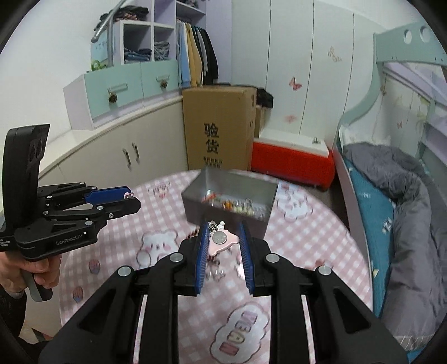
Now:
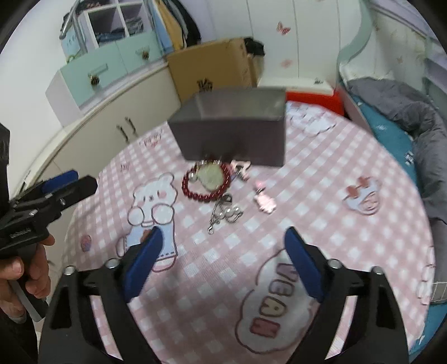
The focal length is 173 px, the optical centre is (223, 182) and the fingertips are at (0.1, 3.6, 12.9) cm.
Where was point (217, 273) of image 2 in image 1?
[203, 311]
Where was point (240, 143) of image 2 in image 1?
[233, 220]
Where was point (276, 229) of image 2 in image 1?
[246, 289]
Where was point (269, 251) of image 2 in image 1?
[239, 303]
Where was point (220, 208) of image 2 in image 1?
[210, 268]
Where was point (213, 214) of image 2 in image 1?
[204, 272]
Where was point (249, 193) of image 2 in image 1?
[232, 262]
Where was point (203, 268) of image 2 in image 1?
[193, 307]
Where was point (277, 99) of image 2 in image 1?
[269, 189]
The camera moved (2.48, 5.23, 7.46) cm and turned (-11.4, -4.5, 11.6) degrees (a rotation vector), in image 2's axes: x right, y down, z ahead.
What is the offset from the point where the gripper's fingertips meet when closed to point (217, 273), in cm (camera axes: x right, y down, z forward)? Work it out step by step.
Match in image 1: (203, 311)
Lens distortion: too large to triangulate
Estimated depth ~ 13.9 cm
Right of the camera ~ -0.5 cm
Down from the camera ~ 8.1 cm
From the fingertips = (right, down, depth) - fingertips = (-0.5, 8.1, 13.9) - (0.1, 3.6, 12.9) = (-0.6, 4.5, 1.0) cm
If I closed now, would that point be between the fingertips? no
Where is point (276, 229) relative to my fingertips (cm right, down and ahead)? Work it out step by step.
Match in image 1: (246, 289)
Lens distortion: too large to triangulate
Estimated depth ~ 15.5 cm
Right of the camera ~ 5.0 cm
Down from the camera ~ 4.4 cm
From the fingertips = (right, down, depth) - fingertips = (5.0, 4.4, 15.5) - (0.1, 3.6, 12.9) = (4.9, 0.8, 2.6) cm
If I closed now, would that point be between the fingertips? no
